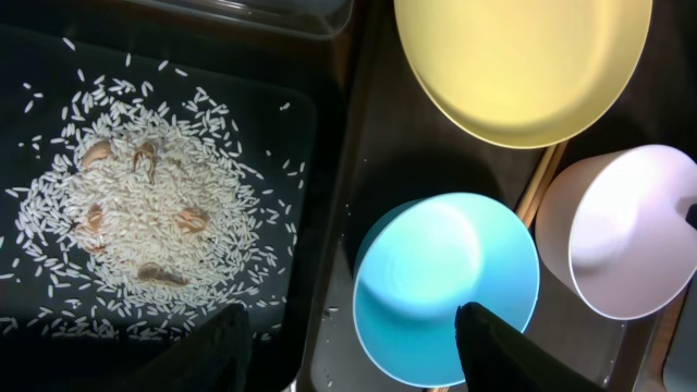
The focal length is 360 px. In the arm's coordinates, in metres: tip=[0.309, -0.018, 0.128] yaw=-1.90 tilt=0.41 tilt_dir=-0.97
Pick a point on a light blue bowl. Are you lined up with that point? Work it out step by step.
Light blue bowl: pixel (449, 254)
Spot straight below the gripper: (296, 221)
Error right in the image ≈ 0.107 m
Error up in the image ≈ -0.028 m
Image right, in the arm's axes = (cos(yaw), sin(yaw)) = (cos(-1.90), sin(-1.90)) = (-0.323, -0.946)
Image up, in the arm's axes = (-sin(yaw), cos(yaw)) = (0.946, -0.323)
Move = error right × image right + error up × image up = 0.107 × (-0.323, -0.946) + (-0.028) × (0.946, -0.323) = (-0.061, -0.092) m
Target = tip + move = (0.309, -0.018) + (-0.061, -0.092) = (0.248, -0.110) m
Length of the move = √((-0.061)² + (-0.092)²) = 0.110 m
Lined up (within 0.02 m)? 0.110 ≥ 0.02, so no
